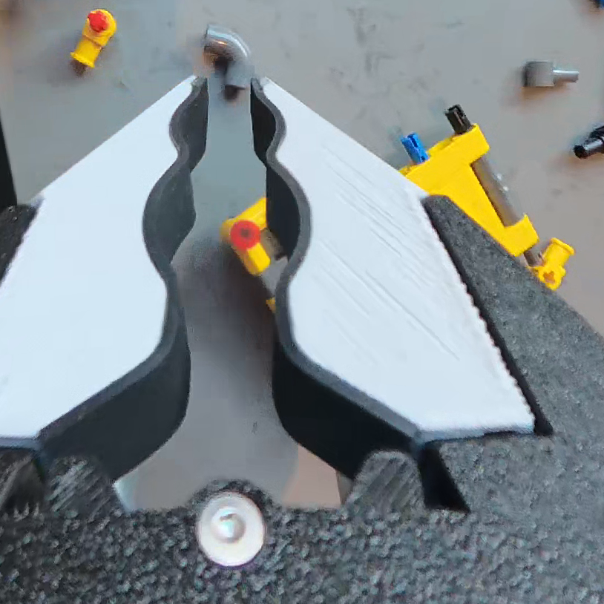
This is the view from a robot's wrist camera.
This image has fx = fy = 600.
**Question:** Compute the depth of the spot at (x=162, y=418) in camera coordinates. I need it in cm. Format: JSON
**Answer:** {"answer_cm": 7.7}

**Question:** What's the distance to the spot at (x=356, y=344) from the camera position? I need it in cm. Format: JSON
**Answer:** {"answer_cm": 7.8}

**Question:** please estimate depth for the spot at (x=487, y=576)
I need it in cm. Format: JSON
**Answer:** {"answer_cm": 5.8}

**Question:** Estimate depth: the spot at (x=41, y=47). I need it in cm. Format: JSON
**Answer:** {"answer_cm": 14.9}

